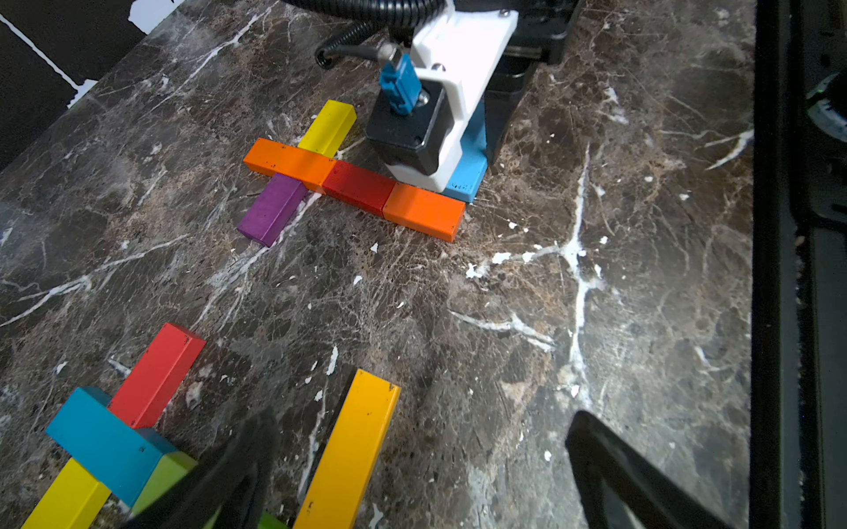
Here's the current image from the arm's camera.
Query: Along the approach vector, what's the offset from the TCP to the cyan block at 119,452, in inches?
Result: 2.1 inches ahead.
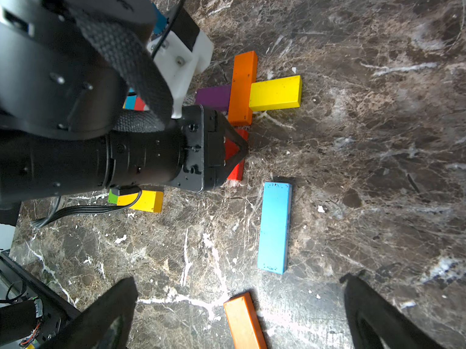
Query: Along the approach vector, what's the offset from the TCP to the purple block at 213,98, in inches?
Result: 9.2 inches ahead.
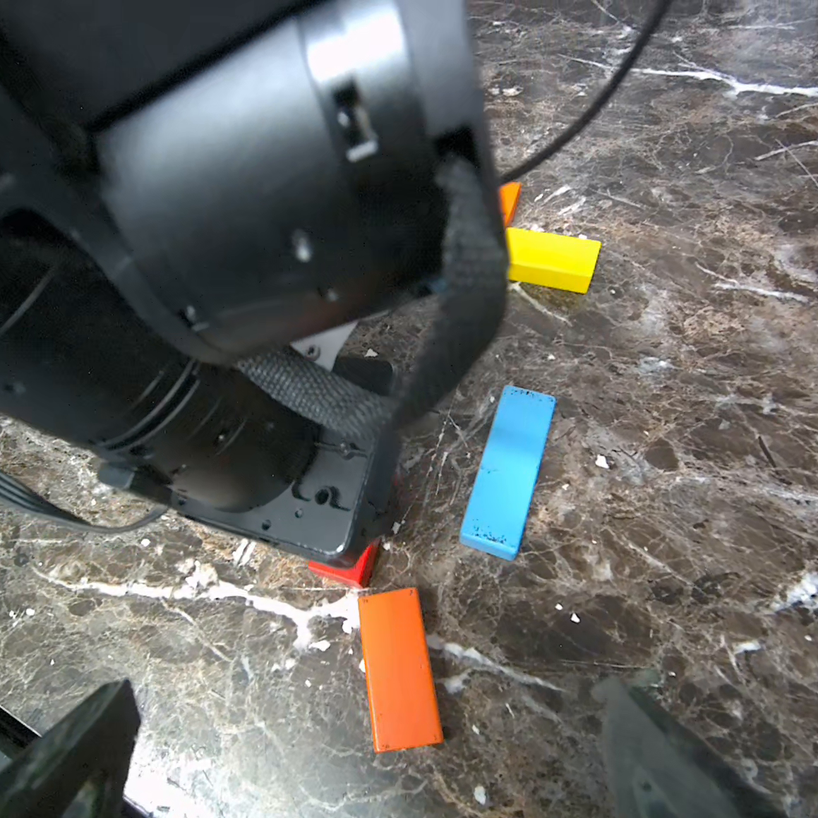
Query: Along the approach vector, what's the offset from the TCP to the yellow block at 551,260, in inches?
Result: 10.0 inches ahead.
